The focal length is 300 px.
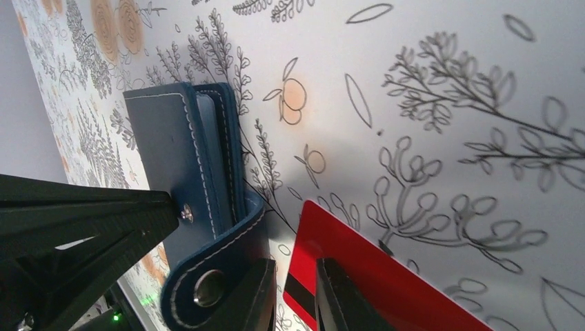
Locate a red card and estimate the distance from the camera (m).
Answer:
[400,290], 0.078 m

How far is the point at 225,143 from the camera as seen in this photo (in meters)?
0.108

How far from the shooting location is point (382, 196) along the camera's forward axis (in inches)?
2.93

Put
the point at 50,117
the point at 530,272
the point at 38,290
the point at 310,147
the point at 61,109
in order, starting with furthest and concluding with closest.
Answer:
the point at 50,117 > the point at 61,109 > the point at 38,290 > the point at 310,147 > the point at 530,272

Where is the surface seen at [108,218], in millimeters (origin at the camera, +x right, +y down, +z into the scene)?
(-73, 20, 116)

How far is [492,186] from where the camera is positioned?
56 mm

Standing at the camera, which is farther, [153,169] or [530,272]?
[153,169]

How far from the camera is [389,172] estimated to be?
71 mm

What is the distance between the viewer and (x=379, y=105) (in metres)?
0.068

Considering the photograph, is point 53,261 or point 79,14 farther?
point 79,14

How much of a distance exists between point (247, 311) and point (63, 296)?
0.353ft

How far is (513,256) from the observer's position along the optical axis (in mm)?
57

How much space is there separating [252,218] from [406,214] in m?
0.052

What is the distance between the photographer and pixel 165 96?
10.5cm

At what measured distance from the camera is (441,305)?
71mm

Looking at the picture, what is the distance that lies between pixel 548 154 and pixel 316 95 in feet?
0.167

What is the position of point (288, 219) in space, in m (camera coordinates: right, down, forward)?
(-0.002, 0.018, 0.104)

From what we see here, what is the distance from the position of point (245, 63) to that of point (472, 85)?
0.222ft

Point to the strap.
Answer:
(207, 273)
